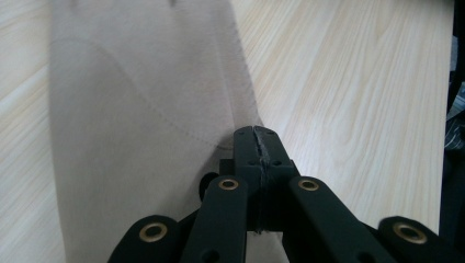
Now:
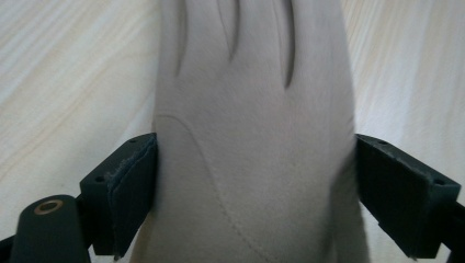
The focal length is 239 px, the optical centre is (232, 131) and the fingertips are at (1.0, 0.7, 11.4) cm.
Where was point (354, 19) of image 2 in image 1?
[266, 21]
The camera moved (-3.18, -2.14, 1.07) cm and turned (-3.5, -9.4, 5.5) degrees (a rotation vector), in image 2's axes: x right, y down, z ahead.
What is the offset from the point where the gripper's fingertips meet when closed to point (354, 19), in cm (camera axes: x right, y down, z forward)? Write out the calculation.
Same point in image 1: (266, 21)
Lens distortion: small
Without the rotation = (266, 21) rotated by (3.5, 9.4, -5.5) degrees = (297, -6)
Parallax in x = 297 − 354 = -57 px
Pixels from centre = 297 − 232 = 65 px
Depth = (focal length × move right − pixels from centre × move ahead) / parallax = (239 × (-3.18) − 65 × 1.07) / (-57) = (-760.02 − 69.55) / (-57) = -829.57 / (-57) = 14.6 cm
Right of the camera ≈ 7.5 cm
Down from the camera ≈ -7.0 cm
From the fingertips = (right, down, depth) − fingertips = (7.5, -7.0, 14.6) − (1.0, 0.7, 11.4) = (6.5, -7.7, 3.2) cm
Between the fingers? no
